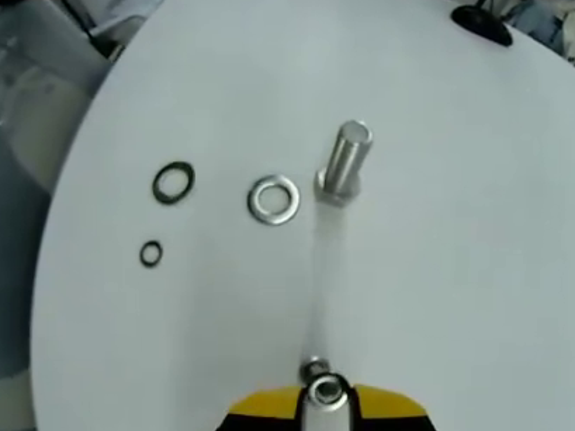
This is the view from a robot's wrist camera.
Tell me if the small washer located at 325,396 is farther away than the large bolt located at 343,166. no
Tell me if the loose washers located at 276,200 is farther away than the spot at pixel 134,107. no
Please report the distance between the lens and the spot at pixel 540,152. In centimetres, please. The camera is 24.0 centimetres from the spot at pixel 540,152.
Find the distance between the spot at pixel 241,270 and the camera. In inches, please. Roughly 7.4 inches from the viewpoint.
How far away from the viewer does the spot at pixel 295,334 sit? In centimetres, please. 17.3 centimetres.
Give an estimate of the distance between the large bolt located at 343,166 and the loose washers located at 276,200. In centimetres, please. Estimated: 5.7 centimetres.
